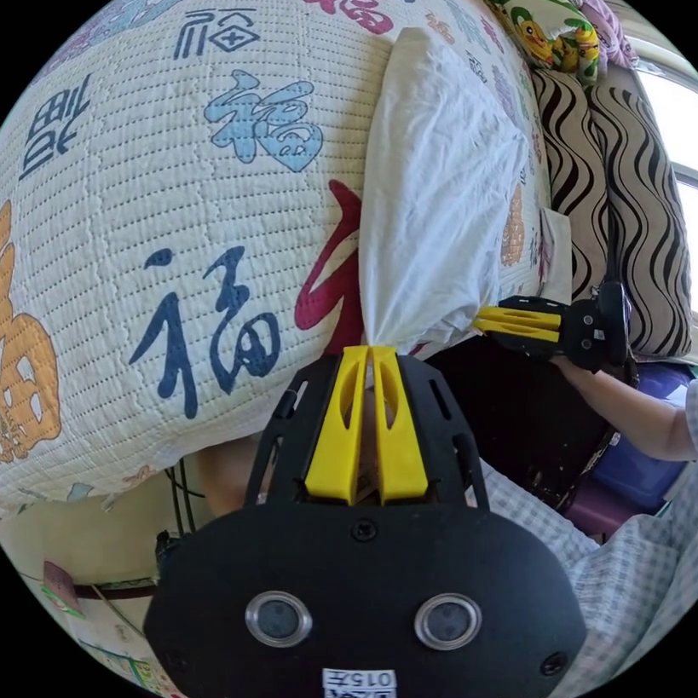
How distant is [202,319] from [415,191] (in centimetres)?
18.3

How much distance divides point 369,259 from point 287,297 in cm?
6.4

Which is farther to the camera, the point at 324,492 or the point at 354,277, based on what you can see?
the point at 354,277

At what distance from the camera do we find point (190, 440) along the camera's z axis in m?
0.137

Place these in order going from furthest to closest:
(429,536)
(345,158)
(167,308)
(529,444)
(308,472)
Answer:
(529,444)
(345,158)
(167,308)
(308,472)
(429,536)

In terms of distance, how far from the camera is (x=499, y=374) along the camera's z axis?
0.609 m

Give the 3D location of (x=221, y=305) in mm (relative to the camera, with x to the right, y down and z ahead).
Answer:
(-75, -25, 129)

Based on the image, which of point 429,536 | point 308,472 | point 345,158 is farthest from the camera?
point 345,158

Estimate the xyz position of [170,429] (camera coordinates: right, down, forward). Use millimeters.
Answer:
(-113, 50, 123)

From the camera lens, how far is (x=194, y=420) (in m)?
0.133

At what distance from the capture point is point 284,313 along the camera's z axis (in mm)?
152

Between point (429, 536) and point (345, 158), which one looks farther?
point (345, 158)

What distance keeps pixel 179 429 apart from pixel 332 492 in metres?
0.123

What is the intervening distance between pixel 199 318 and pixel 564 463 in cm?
88.9

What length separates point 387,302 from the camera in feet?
0.580

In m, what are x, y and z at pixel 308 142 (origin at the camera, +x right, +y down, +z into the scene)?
(-0.030, -0.137, 0.124)

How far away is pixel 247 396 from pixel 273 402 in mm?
20

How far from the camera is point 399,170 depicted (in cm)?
15.2

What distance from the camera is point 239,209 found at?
11.9cm

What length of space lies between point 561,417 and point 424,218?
0.670 meters

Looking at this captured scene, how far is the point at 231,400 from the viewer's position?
0.145 metres

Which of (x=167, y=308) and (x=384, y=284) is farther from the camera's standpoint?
(x=384, y=284)

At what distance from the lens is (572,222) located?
18.58 inches
